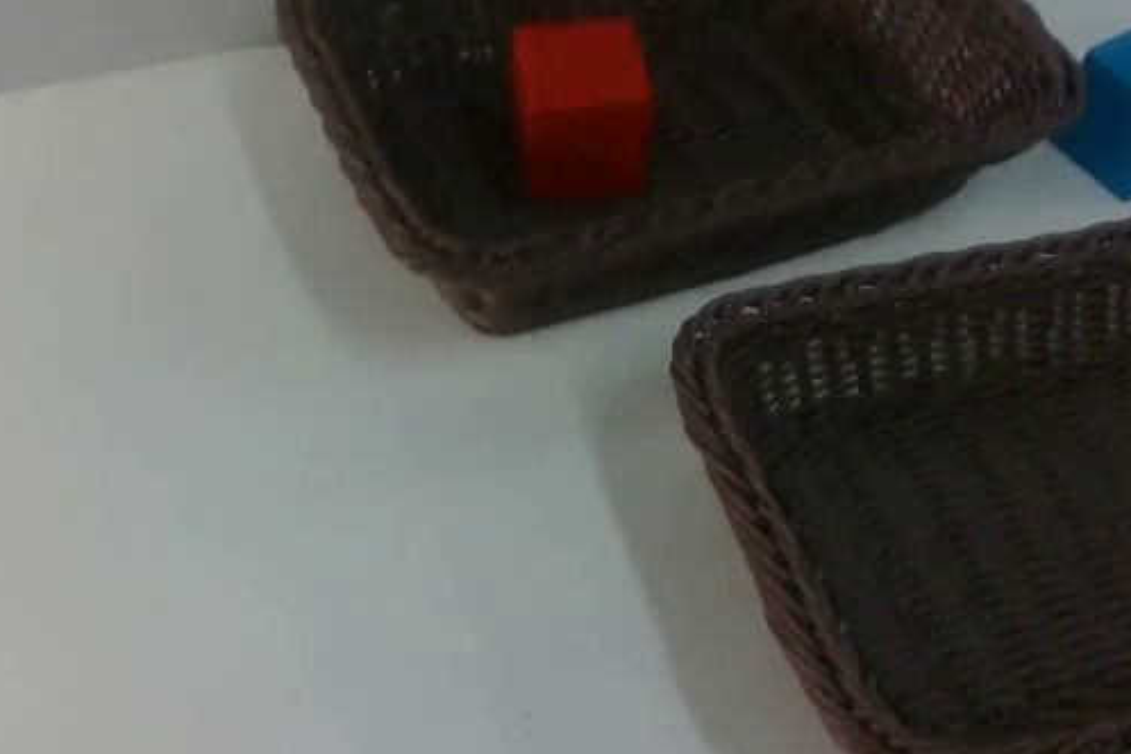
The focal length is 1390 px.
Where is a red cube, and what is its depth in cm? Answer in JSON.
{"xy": [582, 85], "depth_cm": 53.7}
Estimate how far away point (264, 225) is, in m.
0.586
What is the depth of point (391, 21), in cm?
59.1
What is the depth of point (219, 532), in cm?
49.9
